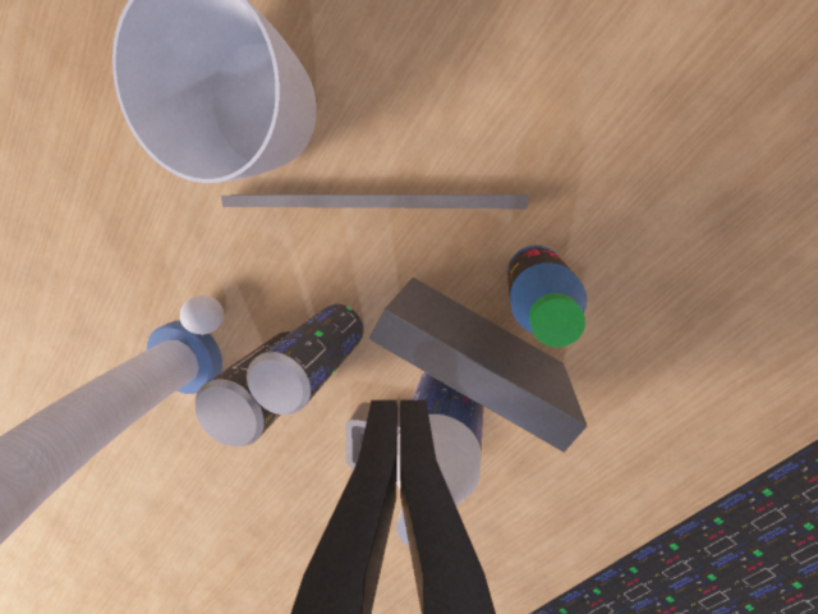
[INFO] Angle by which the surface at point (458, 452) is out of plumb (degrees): 29 degrees
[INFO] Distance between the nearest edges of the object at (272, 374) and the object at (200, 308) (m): 0.106 meters
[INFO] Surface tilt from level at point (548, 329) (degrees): 0 degrees
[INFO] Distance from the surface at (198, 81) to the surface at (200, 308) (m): 0.216 meters
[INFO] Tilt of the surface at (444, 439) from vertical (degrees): 28 degrees
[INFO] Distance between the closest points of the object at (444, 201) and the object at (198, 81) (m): 0.021 meters
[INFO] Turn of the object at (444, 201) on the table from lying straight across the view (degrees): 0 degrees
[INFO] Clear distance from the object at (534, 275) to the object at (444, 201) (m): 0.034 meters
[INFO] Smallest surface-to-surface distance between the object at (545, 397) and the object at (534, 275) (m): 0.037 meters
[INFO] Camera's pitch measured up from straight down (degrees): 21 degrees
